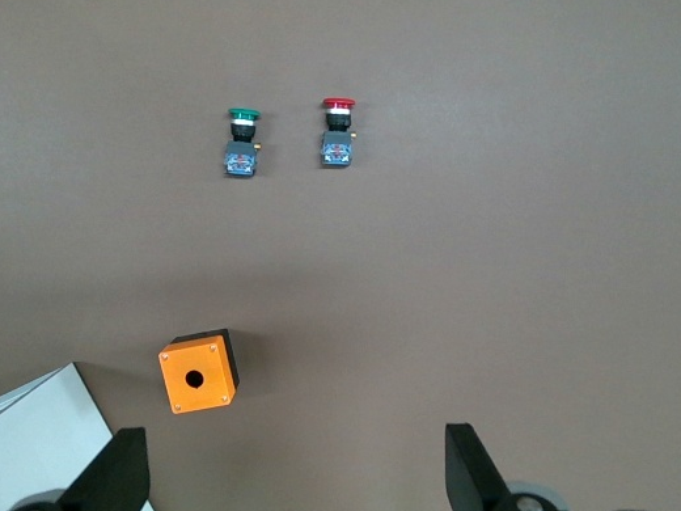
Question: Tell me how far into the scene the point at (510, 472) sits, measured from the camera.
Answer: 69.2 cm

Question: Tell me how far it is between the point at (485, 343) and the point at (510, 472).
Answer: 18.7 cm

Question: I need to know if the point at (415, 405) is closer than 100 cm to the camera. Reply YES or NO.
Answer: YES

